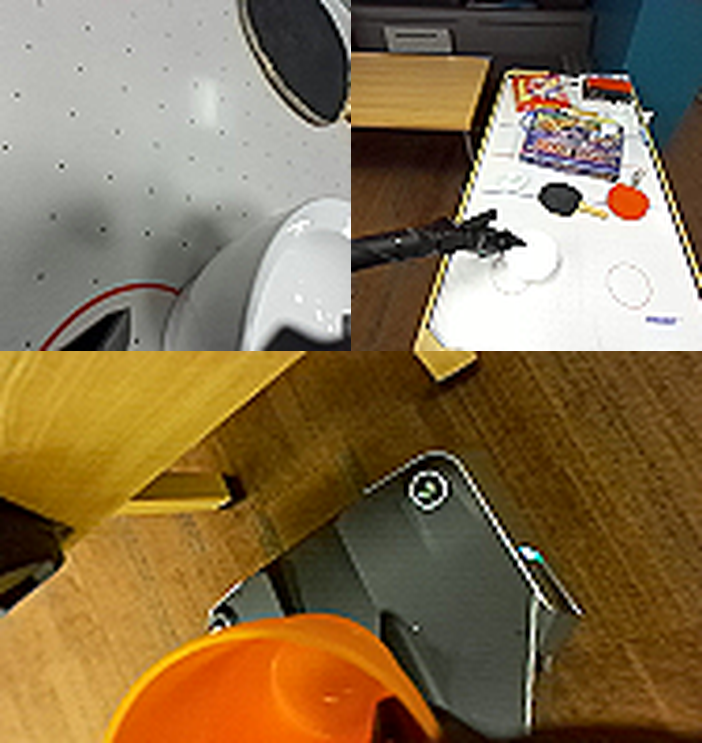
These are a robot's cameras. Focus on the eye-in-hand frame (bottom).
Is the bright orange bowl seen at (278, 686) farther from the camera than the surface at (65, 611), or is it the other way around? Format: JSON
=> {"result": "surface at (65, 611)"}
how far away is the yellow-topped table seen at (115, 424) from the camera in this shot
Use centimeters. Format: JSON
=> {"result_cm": 20.2}
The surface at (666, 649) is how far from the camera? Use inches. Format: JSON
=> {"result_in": 26.3}
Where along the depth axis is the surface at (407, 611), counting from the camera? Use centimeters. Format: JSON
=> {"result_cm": 57.5}
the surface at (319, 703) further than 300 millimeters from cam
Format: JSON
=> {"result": false}
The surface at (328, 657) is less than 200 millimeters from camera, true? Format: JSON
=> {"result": true}
